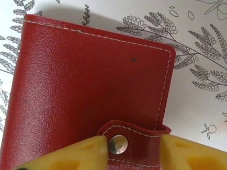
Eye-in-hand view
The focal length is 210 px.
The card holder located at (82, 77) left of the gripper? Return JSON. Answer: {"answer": true}
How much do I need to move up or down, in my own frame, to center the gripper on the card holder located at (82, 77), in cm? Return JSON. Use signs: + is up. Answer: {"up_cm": 2.9}
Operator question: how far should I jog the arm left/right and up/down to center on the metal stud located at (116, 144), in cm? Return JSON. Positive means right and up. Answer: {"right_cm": -0.8, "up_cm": 0.3}
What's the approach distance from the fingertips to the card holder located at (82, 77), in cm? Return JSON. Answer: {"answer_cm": 1.0}
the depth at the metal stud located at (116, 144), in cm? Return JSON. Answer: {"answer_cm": 8.9}
